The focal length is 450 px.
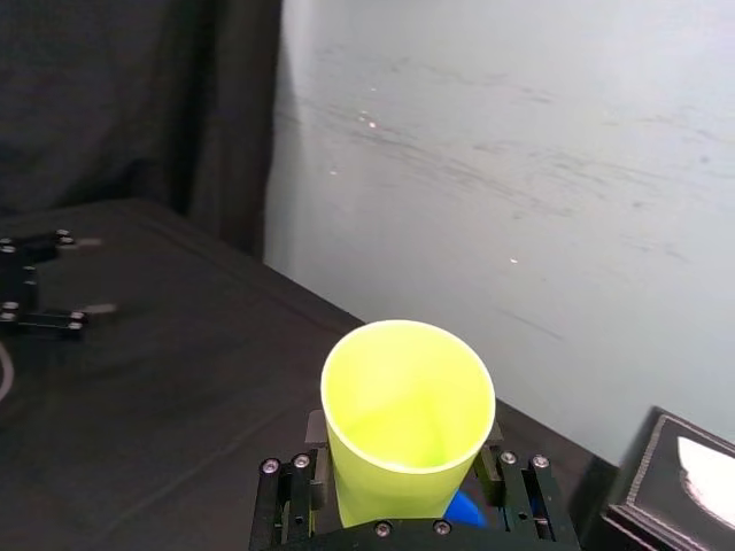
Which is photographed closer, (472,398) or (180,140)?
(472,398)

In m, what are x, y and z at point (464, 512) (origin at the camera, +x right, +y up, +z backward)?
(0.056, -0.140, -0.273)

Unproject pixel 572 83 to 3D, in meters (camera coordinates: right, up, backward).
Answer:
(0.257, 0.256, -0.576)

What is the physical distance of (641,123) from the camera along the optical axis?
1.769 feet

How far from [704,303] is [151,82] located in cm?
85.7

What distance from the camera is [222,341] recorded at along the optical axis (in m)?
0.503

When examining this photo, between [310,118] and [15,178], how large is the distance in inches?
19.76

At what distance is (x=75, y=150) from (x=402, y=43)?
550 mm

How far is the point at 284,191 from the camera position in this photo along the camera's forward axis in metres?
1.008

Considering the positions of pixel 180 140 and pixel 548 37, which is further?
pixel 180 140

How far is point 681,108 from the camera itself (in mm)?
510

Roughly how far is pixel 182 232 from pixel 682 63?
709 mm

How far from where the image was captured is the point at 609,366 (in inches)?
25.52

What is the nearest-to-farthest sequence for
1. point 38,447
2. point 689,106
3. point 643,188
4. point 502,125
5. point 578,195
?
point 38,447, point 689,106, point 643,188, point 578,195, point 502,125

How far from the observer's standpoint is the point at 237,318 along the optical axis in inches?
21.51

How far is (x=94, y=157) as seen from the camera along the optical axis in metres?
0.733

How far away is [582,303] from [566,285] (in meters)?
0.034

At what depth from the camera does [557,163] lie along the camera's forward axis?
616 millimetres

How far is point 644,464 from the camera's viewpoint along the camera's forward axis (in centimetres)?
30.0

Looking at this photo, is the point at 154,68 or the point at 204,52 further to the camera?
the point at 204,52

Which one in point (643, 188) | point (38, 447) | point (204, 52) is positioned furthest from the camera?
point (204, 52)

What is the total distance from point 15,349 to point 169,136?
1.529 feet

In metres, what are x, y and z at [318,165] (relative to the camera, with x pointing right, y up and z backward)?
(-0.107, 0.236, -0.914)
